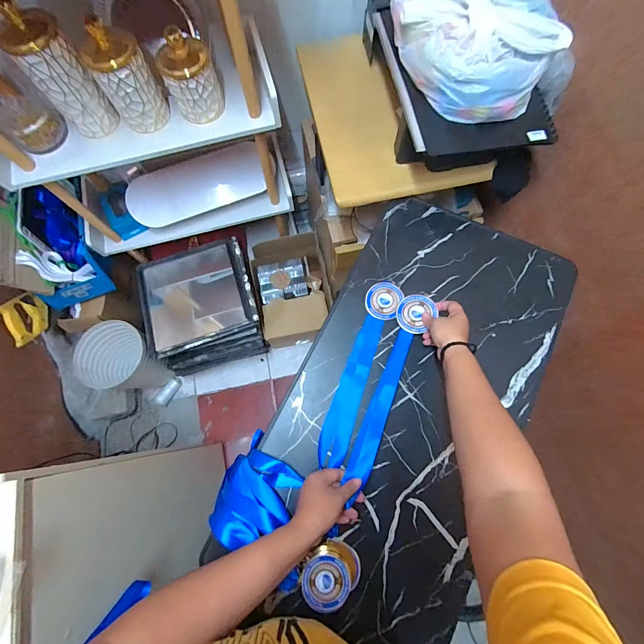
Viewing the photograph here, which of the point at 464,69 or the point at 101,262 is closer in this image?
the point at 464,69

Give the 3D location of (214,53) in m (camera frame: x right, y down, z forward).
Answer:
(-0.248, -0.615, 0.756)

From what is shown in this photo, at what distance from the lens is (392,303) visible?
25.09 inches

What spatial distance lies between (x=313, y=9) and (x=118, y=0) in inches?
18.22

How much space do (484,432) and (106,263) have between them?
45.21 inches

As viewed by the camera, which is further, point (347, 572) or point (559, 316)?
point (559, 316)

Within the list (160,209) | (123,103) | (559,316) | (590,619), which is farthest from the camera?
(160,209)

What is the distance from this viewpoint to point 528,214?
2.414 feet

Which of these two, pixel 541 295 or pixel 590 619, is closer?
pixel 590 619

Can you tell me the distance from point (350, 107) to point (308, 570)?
90.2 centimetres

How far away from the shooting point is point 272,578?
38.5cm

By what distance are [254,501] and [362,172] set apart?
660 millimetres

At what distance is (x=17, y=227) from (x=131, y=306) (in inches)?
14.73

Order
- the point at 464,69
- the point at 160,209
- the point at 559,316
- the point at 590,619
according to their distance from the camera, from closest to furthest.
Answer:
1. the point at 590,619
2. the point at 464,69
3. the point at 559,316
4. the point at 160,209

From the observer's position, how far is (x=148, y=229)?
104.6cm

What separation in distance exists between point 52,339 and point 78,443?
1.262 feet

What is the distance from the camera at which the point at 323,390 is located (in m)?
0.606

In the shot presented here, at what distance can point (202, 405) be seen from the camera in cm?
131.1

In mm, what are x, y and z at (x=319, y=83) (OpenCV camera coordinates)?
(-6, -553, 762)

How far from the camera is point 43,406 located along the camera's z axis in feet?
3.501

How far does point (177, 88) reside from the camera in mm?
674

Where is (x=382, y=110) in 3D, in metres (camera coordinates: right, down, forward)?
(0.135, -0.471, 0.732)

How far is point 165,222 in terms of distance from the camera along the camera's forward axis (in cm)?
104.3
